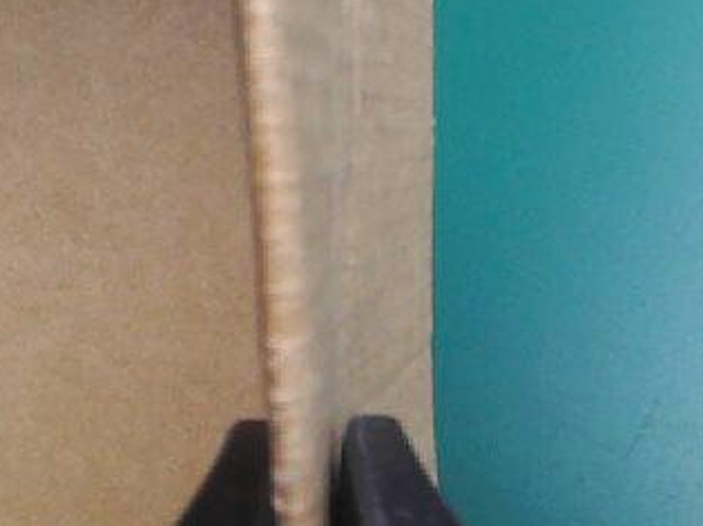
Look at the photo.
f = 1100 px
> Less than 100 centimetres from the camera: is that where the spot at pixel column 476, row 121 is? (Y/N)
Y
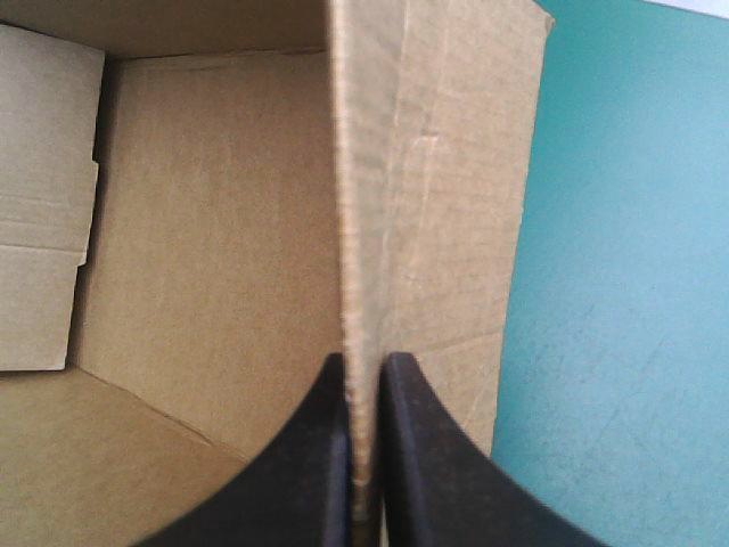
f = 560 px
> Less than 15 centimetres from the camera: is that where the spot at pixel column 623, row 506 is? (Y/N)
N
